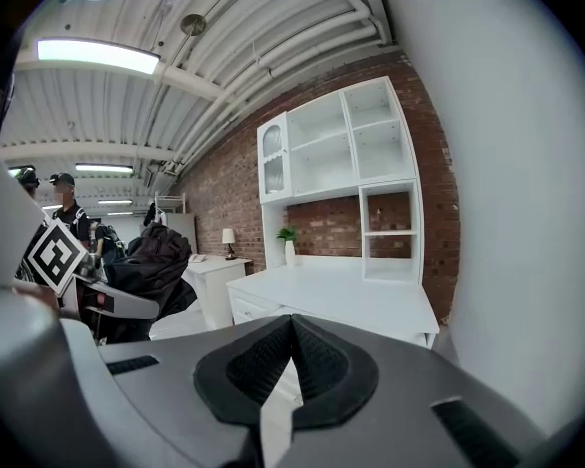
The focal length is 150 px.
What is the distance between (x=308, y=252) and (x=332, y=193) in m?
0.562

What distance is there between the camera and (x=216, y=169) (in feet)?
6.916

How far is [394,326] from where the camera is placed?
1.182 ft

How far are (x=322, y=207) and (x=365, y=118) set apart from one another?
0.750 m

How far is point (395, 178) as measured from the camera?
2.072 ft

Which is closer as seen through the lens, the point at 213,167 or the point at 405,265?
the point at 405,265

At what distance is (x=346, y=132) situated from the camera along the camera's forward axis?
0.754 metres

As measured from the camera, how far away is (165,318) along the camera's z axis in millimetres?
1535

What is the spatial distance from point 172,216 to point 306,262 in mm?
2487

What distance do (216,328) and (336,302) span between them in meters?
1.371

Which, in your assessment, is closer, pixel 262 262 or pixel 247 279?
pixel 247 279

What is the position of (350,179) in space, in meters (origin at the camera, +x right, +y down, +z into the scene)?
(0.404, -0.383, 0.993)

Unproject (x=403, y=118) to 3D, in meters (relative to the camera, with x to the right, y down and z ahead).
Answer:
(0.570, -0.602, 0.570)

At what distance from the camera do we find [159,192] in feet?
12.288

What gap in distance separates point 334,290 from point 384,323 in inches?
12.18

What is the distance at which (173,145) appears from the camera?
237.7 cm

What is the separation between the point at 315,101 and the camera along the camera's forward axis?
83.0 centimetres

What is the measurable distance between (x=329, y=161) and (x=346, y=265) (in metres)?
0.779

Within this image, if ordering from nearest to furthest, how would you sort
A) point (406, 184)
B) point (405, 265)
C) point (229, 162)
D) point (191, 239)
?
1. point (406, 184)
2. point (405, 265)
3. point (229, 162)
4. point (191, 239)

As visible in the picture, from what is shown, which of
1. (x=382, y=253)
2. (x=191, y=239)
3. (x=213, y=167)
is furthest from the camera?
(x=191, y=239)

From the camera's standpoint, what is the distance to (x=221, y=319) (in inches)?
51.55

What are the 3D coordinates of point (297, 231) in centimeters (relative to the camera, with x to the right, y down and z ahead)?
(4.4, -2.3, 133.9)

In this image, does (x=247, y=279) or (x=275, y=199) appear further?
(x=275, y=199)
